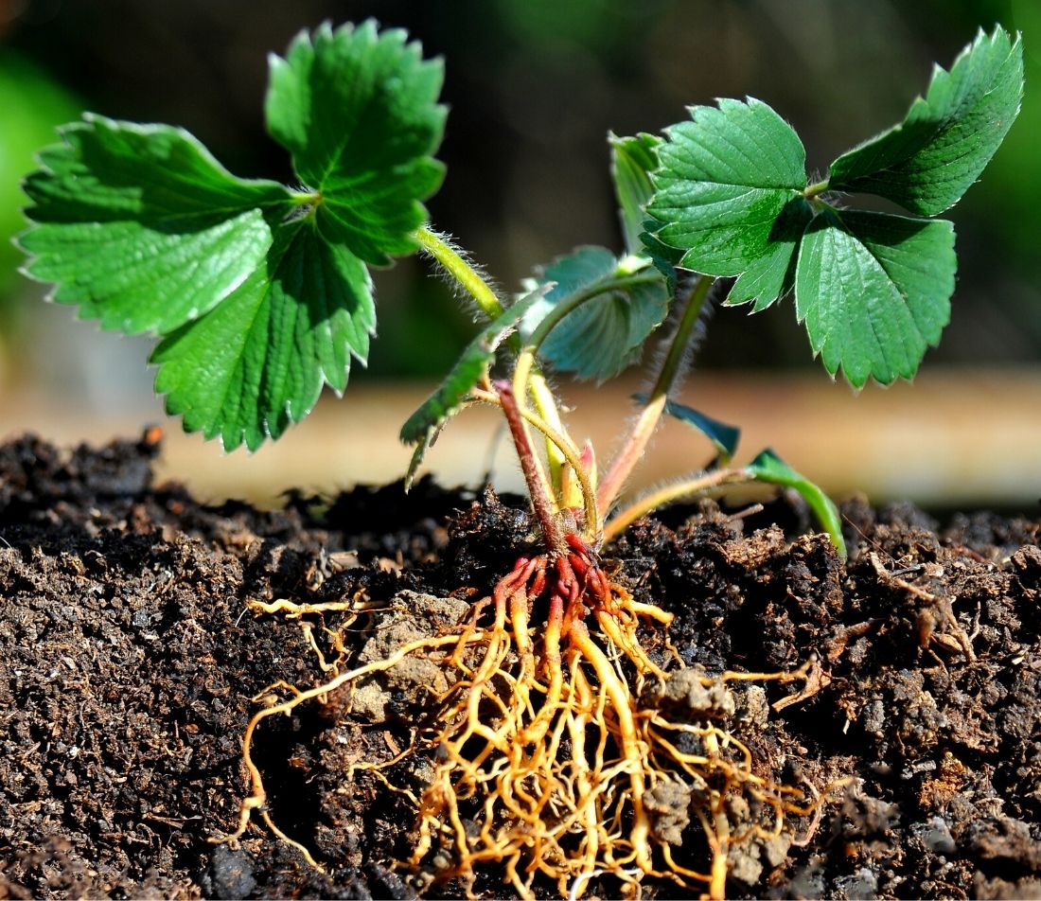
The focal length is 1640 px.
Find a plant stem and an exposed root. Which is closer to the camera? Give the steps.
Plant stem: pixel (653, 402), depth ≈ 33.5 cm
Exposed root: pixel (570, 743), depth ≈ 29.8 cm
Depths: 29.8 < 33.5
Answer: exposed root
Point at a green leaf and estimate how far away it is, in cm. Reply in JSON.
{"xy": [143, 224], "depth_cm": 29.7}
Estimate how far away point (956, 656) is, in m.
0.299
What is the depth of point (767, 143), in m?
0.307
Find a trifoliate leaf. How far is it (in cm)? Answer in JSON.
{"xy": [243, 236], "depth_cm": 30.4}
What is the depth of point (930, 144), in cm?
30.7
